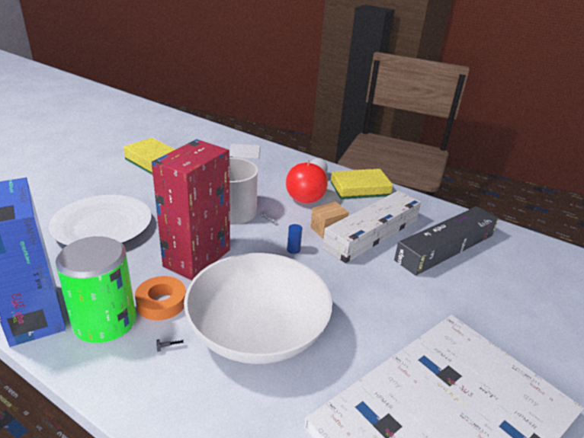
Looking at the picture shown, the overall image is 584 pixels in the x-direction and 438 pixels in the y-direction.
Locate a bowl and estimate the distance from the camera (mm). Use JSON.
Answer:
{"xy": [258, 307], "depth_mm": 624}

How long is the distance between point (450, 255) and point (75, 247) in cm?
54.0

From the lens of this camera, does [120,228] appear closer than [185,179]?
No

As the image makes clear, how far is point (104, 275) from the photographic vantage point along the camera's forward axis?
0.509 meters

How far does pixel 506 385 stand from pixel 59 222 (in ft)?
2.176

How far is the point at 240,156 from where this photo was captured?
995 millimetres

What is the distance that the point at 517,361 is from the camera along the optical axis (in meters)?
0.558

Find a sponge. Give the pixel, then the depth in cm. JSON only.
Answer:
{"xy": [360, 183], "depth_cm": 88.1}

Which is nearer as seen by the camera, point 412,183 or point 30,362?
point 30,362

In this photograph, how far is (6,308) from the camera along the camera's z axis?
52.0 cm

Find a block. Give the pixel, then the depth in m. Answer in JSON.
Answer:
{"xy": [326, 217], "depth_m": 0.754}

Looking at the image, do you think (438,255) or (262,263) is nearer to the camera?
(262,263)

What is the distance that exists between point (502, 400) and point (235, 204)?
46.5cm

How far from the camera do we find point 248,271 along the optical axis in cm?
64.3

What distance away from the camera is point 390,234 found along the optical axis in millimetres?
784

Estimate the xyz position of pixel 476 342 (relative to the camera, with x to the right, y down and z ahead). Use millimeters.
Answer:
(225, 151, 579)

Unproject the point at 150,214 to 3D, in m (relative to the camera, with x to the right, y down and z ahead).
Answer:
(-0.229, -0.008, 0.764)

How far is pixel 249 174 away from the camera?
81.5cm

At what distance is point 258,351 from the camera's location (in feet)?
1.843

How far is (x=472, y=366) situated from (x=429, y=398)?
0.253 ft
